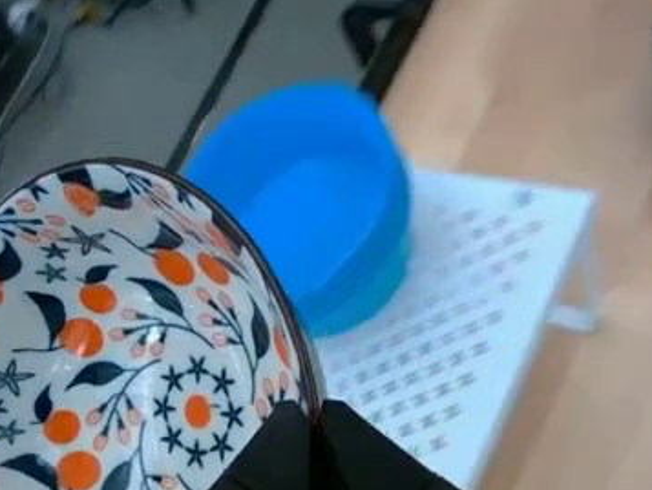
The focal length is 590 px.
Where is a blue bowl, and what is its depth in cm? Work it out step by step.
Position in the image: (316, 196)
Edges: (251, 102), (397, 287)
Span in the image = sqrt((397 - 251)^2 + (287 - 102)^2) = 236 px
Physical span: about 12.1 cm
Distance from the camera = focal length * physical span / span in the image = 590 * 12.1 / 236 = 30.2 cm
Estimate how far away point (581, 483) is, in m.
0.368
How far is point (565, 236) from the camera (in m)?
0.272
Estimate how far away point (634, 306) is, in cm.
38.9
